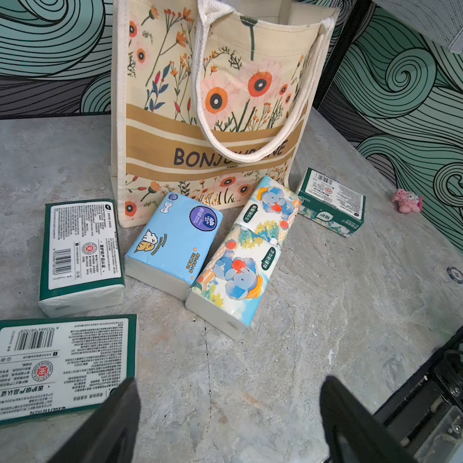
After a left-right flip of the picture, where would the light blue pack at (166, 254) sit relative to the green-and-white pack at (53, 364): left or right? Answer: left
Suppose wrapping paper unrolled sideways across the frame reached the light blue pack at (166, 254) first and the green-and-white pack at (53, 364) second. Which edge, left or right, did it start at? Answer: right
